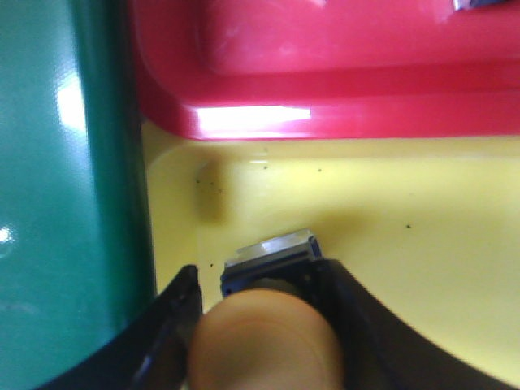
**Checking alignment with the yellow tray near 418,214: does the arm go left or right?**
Right

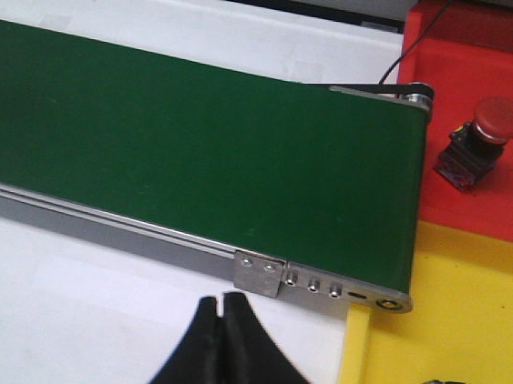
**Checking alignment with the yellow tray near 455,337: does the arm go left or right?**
Right

